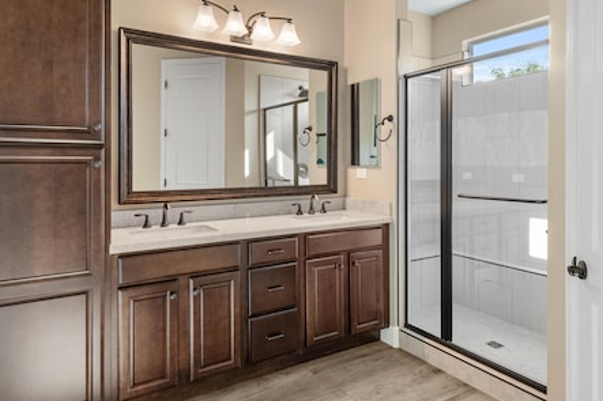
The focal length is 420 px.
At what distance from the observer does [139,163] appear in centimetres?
265

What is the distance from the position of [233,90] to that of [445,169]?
1.59m

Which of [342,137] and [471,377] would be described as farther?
[342,137]

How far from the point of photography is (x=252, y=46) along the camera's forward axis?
3053 mm

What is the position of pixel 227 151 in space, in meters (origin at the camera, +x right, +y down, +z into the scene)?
(-0.52, -0.35, 2.99)

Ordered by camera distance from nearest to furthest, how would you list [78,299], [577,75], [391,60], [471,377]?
[577,75] → [78,299] → [471,377] → [391,60]

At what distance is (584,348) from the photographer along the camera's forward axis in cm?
143

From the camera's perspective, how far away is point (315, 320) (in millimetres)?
2802

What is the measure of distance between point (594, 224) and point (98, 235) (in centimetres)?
204

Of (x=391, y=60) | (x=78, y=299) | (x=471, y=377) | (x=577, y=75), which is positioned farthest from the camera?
(x=391, y=60)

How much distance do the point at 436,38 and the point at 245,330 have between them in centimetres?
367

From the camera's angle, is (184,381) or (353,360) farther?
(353,360)

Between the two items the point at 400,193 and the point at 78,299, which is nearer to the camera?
the point at 78,299

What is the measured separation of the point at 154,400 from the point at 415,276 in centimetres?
193

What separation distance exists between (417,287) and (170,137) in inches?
81.3

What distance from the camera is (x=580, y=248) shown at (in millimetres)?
1436

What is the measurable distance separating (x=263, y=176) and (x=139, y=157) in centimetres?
90

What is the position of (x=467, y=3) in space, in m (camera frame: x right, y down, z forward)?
(1.65, -1.97, 4.11)

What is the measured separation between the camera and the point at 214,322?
94.8 inches

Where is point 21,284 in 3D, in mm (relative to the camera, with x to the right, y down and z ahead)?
(-1230, 368, 1875)

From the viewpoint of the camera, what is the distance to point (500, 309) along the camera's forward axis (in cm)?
324

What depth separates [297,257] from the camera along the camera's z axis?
107 inches

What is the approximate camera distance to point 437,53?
177 inches
